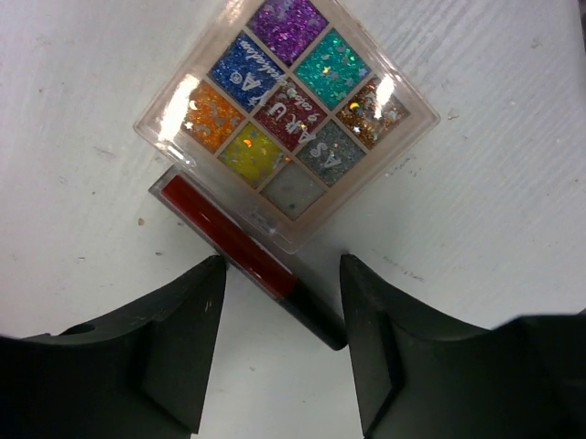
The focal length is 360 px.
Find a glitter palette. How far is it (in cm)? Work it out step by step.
Location: (286, 112)
Endpoints: (206, 189), (363, 32)
Apparent size = √((363 − 206)² + (189 − 32)²) = 222 px
Real size ≈ 7.4 cm
Depth = focal length × real size / apparent size = 360 × 7.4 / 222 = 12.0 cm
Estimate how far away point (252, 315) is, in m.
0.162
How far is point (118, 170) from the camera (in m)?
0.132
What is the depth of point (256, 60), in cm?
11.2
